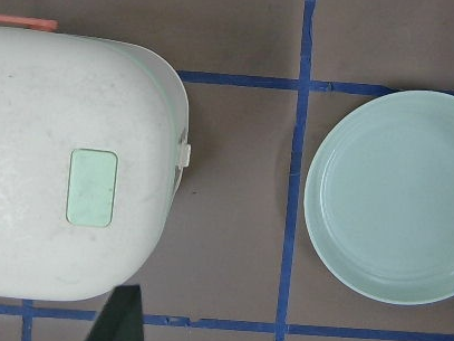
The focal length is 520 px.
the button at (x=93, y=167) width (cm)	2.5
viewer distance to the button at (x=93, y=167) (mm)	294
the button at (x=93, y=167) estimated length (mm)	44
